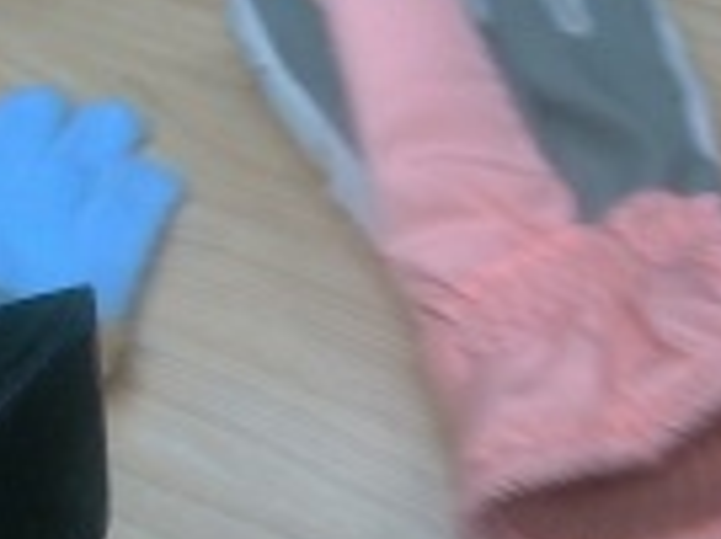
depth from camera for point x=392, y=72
0.261 m

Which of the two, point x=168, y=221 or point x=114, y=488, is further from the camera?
point x=168, y=221

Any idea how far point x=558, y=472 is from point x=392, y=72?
0.104 m

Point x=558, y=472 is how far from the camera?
0.198 m

